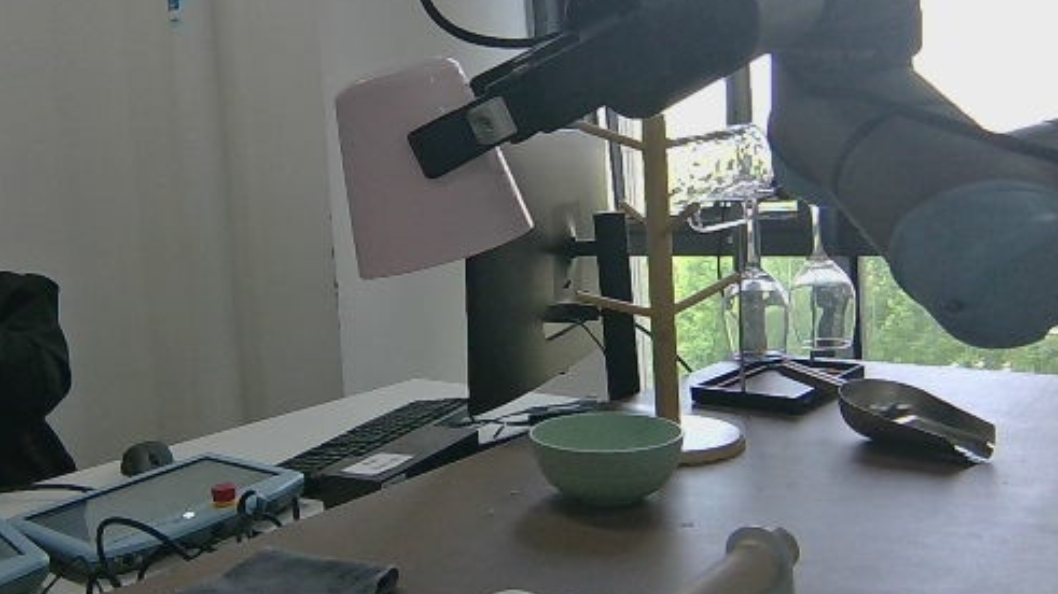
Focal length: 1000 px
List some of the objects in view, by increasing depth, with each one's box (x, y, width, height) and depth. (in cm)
1. green bowl: [530, 411, 153, 97]; 82.3 cm
2. metal scoop: [838, 379, 158, 84]; 101.8 cm
3. clear glass cup: [668, 125, 106, 86]; 103.9 cm
4. computer monitor: [465, 129, 149, 284]; 118.0 cm
5. black tray: [690, 357, 174, 56]; 121.0 cm
6. wine glass: [724, 198, 65, 168]; 123.9 cm
7. wine glass: [789, 204, 66, 153]; 124.4 cm
8. black keyboard: [276, 398, 194, 82]; 143.9 cm

